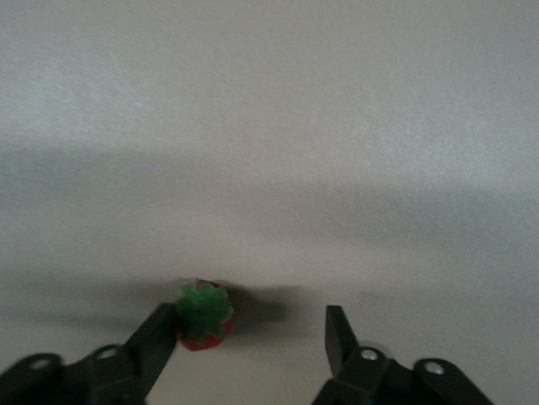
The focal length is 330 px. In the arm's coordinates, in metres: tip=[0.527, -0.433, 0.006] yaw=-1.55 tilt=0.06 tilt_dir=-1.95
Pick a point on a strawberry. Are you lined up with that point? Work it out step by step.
Strawberry: at (203, 316)
Where the gripper would land: (251, 320)
Error right in the image ≈ -0.022 m
Error up in the image ≈ 0.013 m
Image right, in the arm's axes = (cos(yaw), sin(yaw)) = (cos(-1.55), sin(-1.55)) = (0.021, -1.000)
Image up, in the arm's axes = (-sin(yaw), cos(yaw)) = (1.000, 0.021)
Move = error right * image right + error up * image up = -0.022 * (0.021, -1.000) + 0.013 * (1.000, 0.021) = (0.013, 0.022) m
Target = tip + move = (0.527, -0.433) + (0.013, 0.022) = (0.540, -0.411) m
Length of the move = sqrt(0.013^2 + 0.022^2) = 0.026 m
Lined up (within 0.02 m)? 0.026 >= 0.02, so no
